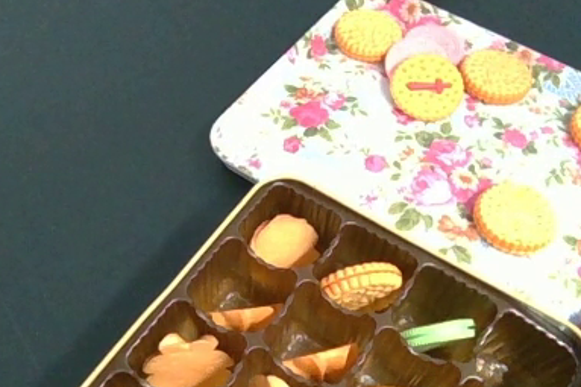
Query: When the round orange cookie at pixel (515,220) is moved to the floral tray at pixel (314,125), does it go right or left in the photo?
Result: Left.
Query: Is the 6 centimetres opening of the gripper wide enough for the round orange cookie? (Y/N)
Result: Y.
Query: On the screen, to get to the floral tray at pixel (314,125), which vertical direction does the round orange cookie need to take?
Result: Up.
